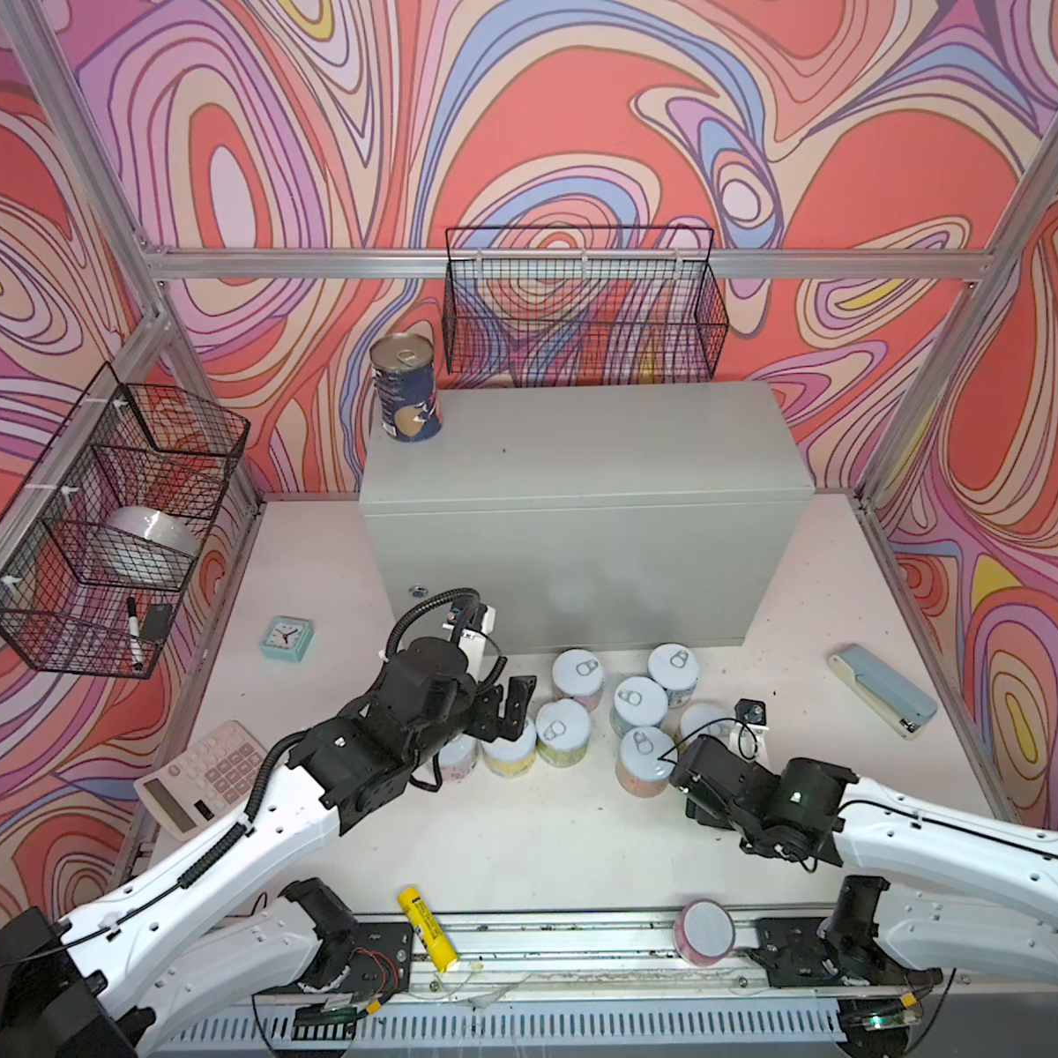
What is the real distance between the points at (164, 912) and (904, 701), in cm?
90.0
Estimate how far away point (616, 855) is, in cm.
82.9
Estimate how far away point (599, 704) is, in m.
0.96
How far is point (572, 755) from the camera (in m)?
0.88
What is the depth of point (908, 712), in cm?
90.5
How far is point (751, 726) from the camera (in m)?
0.75
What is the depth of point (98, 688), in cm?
84.1
